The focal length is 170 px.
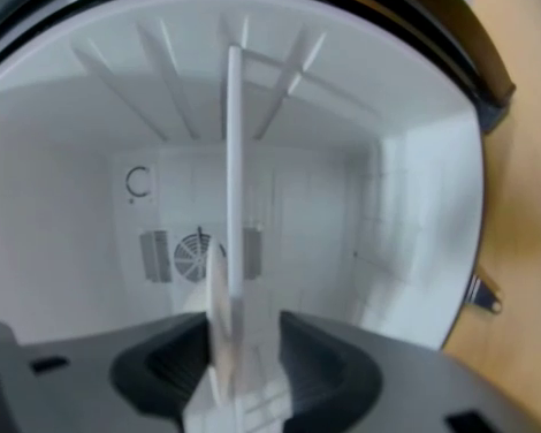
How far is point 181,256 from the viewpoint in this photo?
227mm

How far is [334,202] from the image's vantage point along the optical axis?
0.279m

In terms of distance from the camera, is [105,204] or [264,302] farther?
[264,302]

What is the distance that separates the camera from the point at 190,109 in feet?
0.424

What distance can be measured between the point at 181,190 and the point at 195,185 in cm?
2.1

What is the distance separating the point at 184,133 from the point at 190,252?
161 millimetres

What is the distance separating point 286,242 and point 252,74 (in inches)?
8.64

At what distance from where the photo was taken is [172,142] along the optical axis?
0.647 ft

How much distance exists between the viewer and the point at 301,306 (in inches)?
11.32

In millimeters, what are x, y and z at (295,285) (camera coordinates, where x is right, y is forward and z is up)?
(44, 280, -114)

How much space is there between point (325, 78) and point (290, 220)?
0.628 feet

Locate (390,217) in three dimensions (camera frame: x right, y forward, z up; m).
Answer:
(0.155, 0.208, 0.001)

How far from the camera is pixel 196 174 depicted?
224 mm

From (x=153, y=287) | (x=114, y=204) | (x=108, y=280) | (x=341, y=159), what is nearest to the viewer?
(x=108, y=280)

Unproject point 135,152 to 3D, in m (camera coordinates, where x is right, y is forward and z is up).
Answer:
(-0.187, 0.195, 0.096)

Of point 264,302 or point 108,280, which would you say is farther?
point 264,302

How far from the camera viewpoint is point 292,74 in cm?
9.6

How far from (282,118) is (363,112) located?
0.248ft

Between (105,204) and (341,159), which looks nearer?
(105,204)

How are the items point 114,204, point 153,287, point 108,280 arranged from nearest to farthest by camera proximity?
point 108,280 < point 114,204 < point 153,287

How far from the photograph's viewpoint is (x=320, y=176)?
268mm

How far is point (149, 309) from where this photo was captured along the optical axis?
0.221 m

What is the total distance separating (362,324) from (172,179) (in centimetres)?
36.0
